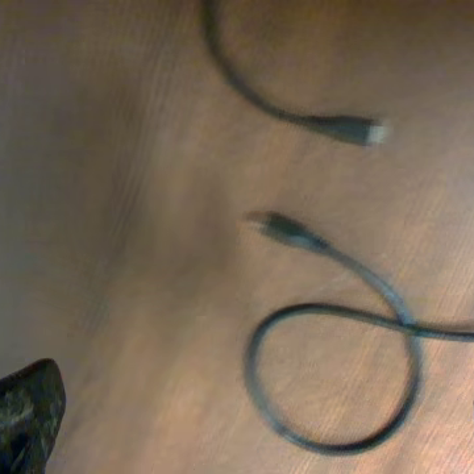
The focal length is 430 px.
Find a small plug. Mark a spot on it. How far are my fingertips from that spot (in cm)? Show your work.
Where the fingertips would meet: pixel (273, 391), depth: about 9.5 cm
Small plug: pixel (275, 225), depth: about 28.9 cm
Forward = object depth - fingertip depth = 28.9 - 9.5 = 19.4 cm
Right of the fingertips: about 0.1 cm
Down from the fingertips: about -4.1 cm
Total distance = sqrt(forward^2 + right^2 + down^2) = sqrt(19.4^2 + 0.1^2 + (-4.1)^2) = 19.8 cm
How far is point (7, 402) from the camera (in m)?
0.075
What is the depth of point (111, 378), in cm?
35.8
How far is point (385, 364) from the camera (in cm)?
27.9
